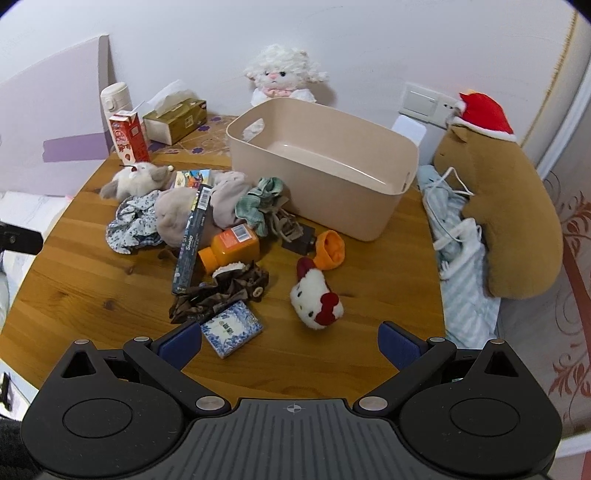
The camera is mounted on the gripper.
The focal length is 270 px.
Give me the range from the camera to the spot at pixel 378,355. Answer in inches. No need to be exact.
About 13in from the camera.
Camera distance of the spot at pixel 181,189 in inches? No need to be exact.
15in, roughly.
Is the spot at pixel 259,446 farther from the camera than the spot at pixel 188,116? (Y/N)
N
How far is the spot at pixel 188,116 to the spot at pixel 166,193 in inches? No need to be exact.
Somewhere around 12in.
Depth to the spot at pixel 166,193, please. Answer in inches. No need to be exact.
Depth: 15in.
